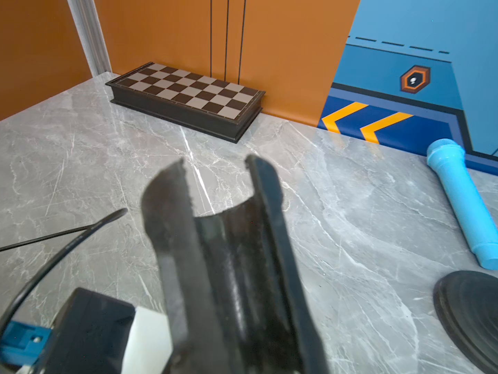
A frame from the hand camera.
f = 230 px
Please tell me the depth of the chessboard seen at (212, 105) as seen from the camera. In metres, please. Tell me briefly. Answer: Estimated at 0.464 m.
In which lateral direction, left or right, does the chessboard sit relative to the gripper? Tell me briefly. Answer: My answer: left.
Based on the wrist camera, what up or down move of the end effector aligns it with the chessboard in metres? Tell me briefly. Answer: Roughly 0.042 m up.
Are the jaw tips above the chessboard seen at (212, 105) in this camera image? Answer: No.
